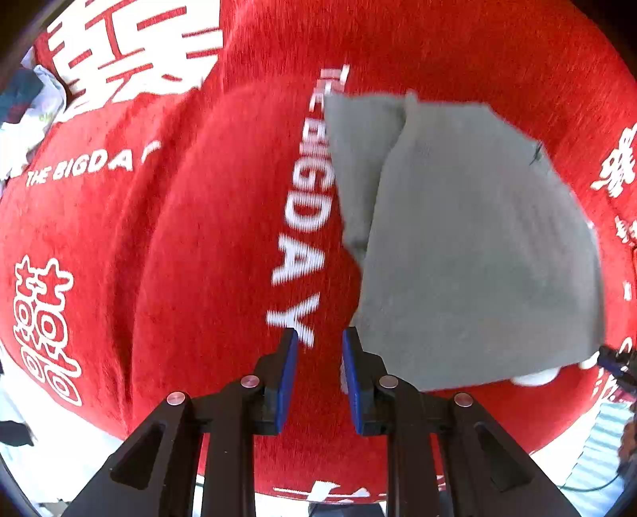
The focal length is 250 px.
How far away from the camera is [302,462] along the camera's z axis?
0.500 feet

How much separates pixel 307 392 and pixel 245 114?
0.894 feet

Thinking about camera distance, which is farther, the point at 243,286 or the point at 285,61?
the point at 285,61

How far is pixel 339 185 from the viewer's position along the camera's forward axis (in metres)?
0.173

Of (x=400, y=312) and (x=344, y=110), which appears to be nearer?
(x=400, y=312)

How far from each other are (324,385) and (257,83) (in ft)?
1.102

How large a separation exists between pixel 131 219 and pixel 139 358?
0.129 meters

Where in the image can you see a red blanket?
(207,247)

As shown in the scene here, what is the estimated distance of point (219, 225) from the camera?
182 mm

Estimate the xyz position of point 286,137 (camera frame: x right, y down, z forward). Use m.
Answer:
(-0.031, -0.125, 0.203)

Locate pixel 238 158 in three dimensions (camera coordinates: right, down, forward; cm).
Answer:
(-7.5, -10.4, 19.9)

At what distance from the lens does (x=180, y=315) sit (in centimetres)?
16.9

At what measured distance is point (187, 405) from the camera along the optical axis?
0.061 metres

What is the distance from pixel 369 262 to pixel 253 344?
0.320ft

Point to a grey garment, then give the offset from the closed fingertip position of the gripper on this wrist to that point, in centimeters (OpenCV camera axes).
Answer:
(469, 247), offset (11.1, -5.3, 2.8)

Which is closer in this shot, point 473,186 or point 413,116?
point 473,186

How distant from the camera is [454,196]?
0.170 meters

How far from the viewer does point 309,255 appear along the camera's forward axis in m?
0.173

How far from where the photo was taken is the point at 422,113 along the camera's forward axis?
0.209m
